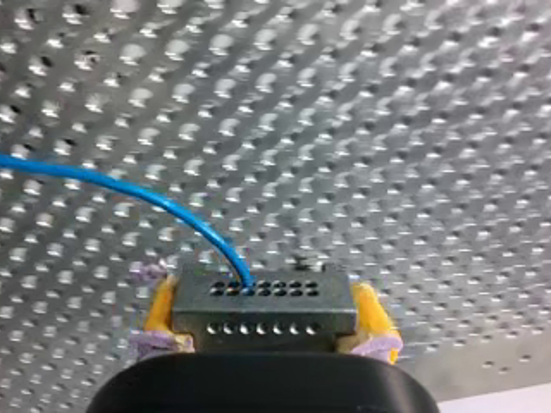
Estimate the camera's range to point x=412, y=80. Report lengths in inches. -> 10.3in
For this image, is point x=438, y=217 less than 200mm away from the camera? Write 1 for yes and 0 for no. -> 0
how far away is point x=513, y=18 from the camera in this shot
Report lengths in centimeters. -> 25.4cm
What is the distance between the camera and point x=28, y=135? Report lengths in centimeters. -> 24.5cm
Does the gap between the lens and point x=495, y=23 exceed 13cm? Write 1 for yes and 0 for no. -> 1
